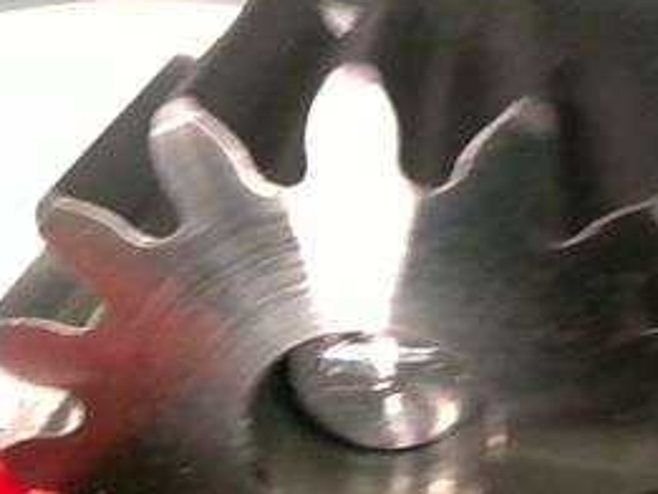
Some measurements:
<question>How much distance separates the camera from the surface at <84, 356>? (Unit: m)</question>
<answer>Approximately 0.070 m.</answer>
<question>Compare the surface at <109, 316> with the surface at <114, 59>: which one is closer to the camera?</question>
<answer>The surface at <109, 316>.</answer>
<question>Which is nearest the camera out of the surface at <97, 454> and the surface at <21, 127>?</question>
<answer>The surface at <97, 454>.</answer>
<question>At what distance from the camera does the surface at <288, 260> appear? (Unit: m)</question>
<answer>Approximately 0.063 m.</answer>
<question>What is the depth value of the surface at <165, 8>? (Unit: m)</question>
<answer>Approximately 0.088 m.</answer>
